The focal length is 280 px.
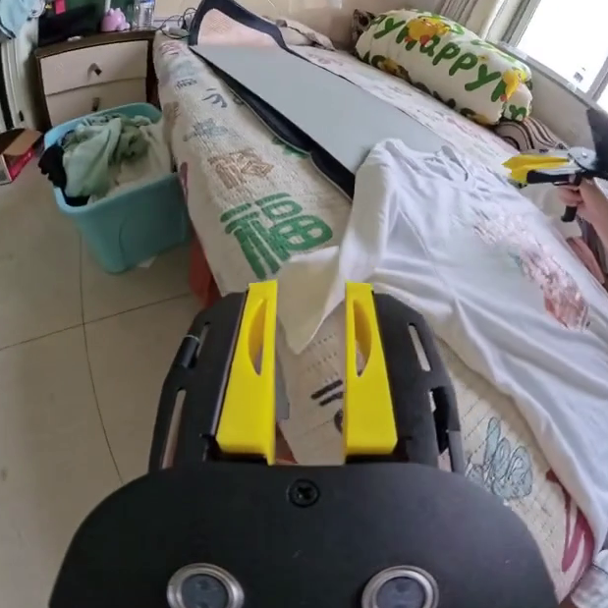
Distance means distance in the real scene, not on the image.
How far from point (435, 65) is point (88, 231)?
1.642 m

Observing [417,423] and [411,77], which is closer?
[417,423]

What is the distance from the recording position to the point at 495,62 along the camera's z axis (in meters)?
0.799

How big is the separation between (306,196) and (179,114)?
1.092 ft

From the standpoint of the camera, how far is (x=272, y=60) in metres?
0.667

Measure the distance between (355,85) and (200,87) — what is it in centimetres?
50.3

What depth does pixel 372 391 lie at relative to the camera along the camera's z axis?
0.075 meters

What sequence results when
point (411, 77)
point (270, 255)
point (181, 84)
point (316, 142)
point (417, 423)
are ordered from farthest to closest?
point (411, 77)
point (181, 84)
point (316, 142)
point (270, 255)
point (417, 423)

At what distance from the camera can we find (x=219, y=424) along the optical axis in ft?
0.222

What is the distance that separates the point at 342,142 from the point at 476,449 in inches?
16.14

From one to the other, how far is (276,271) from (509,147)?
4.603ft

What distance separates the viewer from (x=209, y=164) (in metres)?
0.317

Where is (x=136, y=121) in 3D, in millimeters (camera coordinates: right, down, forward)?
(-561, -581, 678)

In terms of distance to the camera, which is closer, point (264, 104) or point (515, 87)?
point (264, 104)

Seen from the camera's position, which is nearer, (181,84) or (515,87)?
(181,84)

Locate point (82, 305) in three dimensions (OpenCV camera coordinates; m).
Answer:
(-0.586, 0.019, 0.593)

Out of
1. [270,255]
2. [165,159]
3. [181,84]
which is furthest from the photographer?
[165,159]

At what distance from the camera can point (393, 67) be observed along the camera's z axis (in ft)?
3.712

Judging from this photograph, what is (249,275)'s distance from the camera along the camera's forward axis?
0.244 metres

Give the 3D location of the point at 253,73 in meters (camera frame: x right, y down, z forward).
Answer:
(-0.129, -0.558, 0.519)

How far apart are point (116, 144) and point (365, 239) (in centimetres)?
64.4

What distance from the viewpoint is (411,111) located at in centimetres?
68.0

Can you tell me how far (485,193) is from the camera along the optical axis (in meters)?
0.414
